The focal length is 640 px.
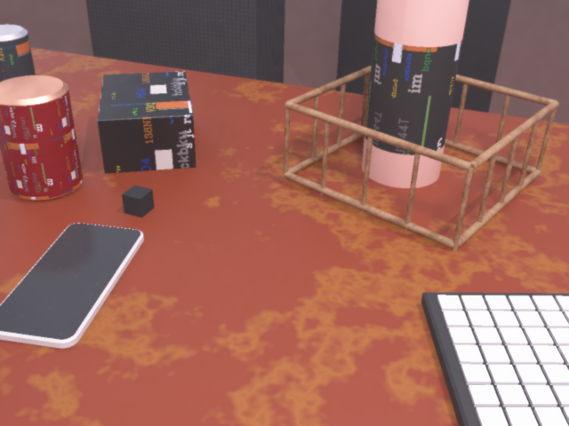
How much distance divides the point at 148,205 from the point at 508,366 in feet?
1.199

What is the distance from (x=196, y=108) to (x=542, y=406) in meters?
0.598

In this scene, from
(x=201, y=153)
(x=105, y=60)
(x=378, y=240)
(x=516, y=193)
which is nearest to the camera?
(x=378, y=240)

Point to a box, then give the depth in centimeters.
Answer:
[146, 122], 68.3 centimeters

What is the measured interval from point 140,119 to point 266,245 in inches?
8.12

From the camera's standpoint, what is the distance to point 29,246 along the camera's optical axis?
58.5 centimetres

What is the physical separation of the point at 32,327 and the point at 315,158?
14.50 inches

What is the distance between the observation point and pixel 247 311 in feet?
1.685

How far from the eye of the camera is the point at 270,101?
2.940ft

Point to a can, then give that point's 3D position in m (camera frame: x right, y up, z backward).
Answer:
(38, 138), at (-0.236, 0.071, -0.614)

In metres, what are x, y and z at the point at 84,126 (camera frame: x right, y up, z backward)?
(-0.254, 0.110, -0.811)

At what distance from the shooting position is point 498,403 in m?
0.416

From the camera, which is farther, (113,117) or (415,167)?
(113,117)

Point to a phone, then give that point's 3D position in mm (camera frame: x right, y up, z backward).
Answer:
(68, 285), at (-177, -59, -525)

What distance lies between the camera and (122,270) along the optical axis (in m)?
0.549

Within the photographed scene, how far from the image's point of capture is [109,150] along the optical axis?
69.2 centimetres

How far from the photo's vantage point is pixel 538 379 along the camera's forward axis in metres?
0.435

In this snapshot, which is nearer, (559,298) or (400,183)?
(559,298)

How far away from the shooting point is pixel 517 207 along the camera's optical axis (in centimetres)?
66.4

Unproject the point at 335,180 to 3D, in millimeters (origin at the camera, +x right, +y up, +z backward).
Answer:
(56, 36, -704)

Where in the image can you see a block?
[138,201]
